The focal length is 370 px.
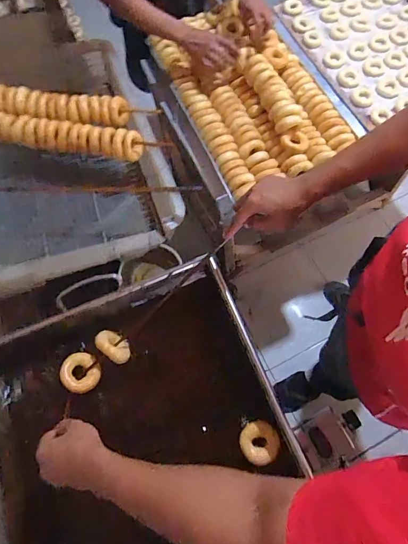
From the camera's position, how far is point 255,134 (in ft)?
3.02

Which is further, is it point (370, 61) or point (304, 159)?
point (370, 61)

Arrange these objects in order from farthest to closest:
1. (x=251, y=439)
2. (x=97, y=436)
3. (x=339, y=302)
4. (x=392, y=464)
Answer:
1. (x=339, y=302)
2. (x=251, y=439)
3. (x=97, y=436)
4. (x=392, y=464)

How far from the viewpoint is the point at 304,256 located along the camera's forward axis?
1.58 meters

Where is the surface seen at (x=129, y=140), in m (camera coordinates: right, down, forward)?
(-0.178, -0.315, 0.874)

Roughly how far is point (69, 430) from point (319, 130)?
824mm

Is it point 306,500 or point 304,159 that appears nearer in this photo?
point 306,500

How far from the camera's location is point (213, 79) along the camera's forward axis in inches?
37.76

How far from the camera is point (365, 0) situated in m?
1.13

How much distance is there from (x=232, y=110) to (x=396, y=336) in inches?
30.07

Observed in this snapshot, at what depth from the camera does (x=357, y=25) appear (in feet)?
3.62

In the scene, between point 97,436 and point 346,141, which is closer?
point 97,436

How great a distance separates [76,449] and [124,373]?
0.757ft

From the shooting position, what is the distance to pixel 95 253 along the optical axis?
2.540ft

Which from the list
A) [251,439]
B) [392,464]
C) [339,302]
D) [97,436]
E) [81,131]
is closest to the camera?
[392,464]

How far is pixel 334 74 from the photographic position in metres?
1.03

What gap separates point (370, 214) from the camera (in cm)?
157.0

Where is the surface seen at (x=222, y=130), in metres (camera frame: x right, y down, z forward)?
(0.049, -0.365, 0.928)

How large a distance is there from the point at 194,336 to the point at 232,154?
0.45 metres

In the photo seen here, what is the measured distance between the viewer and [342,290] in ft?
5.03

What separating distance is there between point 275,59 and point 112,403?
36.54 inches

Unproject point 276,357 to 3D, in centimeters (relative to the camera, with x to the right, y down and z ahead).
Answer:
(28.7, 32.8, 148.2)

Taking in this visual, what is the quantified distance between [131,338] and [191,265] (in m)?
0.21
